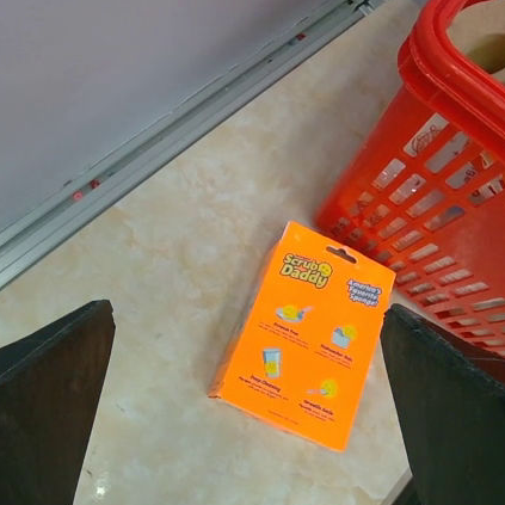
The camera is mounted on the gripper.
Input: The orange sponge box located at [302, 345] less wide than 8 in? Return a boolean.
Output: true
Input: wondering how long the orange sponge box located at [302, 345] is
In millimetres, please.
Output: 150 mm
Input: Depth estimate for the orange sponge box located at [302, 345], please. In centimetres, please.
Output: 35.1 cm
